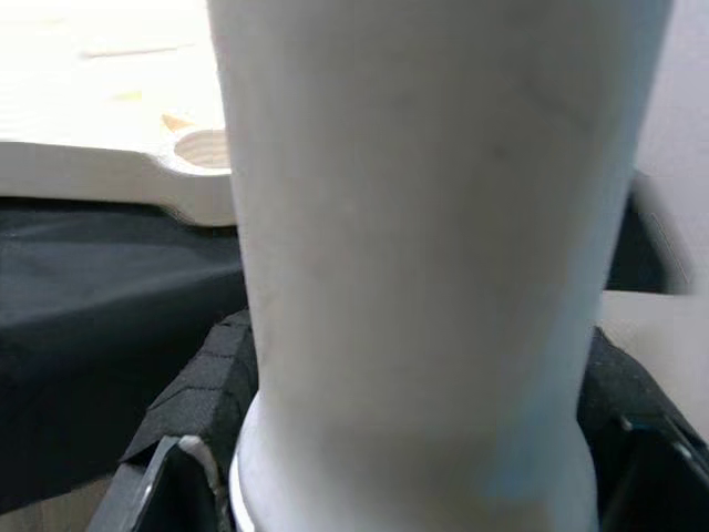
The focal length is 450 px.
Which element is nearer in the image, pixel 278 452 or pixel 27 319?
pixel 278 452

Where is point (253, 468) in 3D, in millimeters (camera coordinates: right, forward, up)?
(-15, 62, -28)

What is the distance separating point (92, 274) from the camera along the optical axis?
0.247 meters

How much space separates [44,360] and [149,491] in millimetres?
198

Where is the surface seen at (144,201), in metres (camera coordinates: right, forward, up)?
(-0.131, 0.275, 0.039)

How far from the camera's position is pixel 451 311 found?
0.165 feet

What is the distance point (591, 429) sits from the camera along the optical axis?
0.223ft

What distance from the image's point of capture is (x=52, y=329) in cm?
21.6

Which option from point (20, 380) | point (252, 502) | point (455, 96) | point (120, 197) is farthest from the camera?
point (120, 197)

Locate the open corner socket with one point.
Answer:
(201, 146)

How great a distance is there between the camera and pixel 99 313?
227 mm

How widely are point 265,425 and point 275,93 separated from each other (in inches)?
1.68

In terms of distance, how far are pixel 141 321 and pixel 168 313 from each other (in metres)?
0.014

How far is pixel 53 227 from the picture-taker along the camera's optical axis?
26.7 cm

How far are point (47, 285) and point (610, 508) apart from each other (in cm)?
26.5

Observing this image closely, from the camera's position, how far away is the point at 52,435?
0.724ft

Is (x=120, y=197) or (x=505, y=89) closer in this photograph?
(x=505, y=89)

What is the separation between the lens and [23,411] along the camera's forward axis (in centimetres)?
21.1
